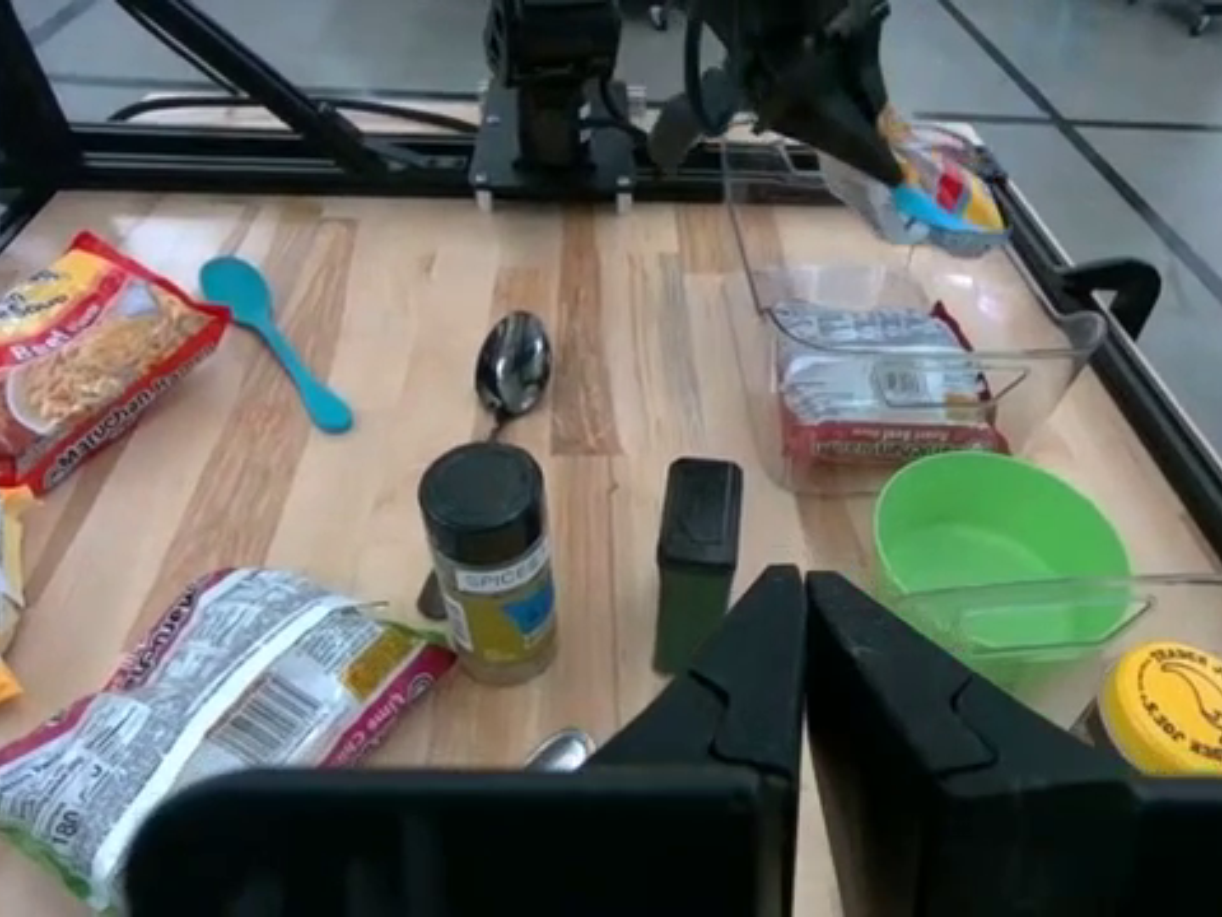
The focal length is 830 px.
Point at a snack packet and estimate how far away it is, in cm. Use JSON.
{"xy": [47, 370], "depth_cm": 40.9}
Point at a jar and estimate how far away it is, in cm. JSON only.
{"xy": [1177, 714], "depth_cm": 24.7}
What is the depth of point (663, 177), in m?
0.669
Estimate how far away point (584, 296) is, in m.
0.572
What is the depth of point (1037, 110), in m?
3.311
